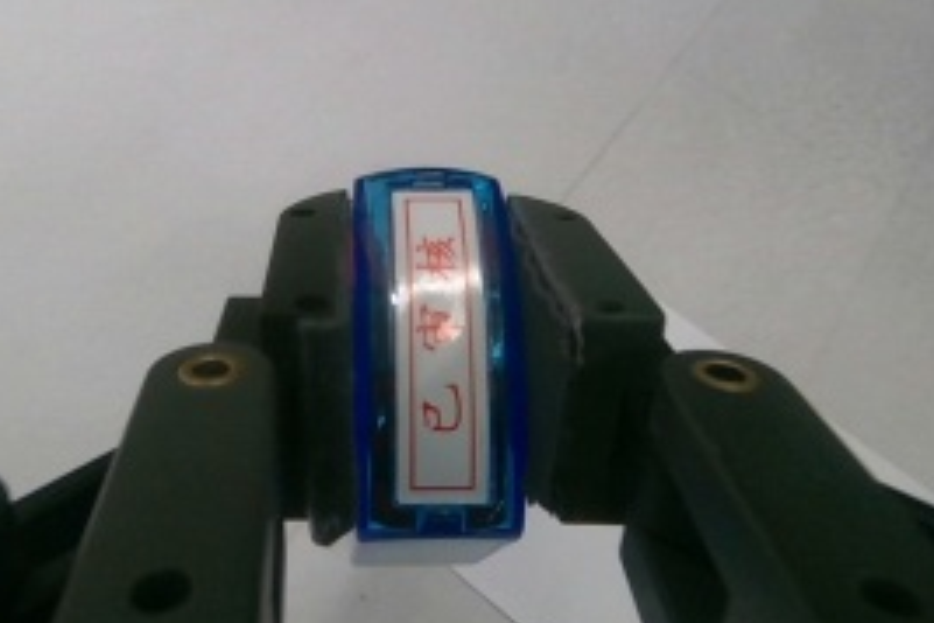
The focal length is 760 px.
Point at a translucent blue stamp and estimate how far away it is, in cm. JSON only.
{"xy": [439, 323], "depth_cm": 9.7}
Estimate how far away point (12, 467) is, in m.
0.19
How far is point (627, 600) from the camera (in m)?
0.19
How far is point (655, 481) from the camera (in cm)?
8.2
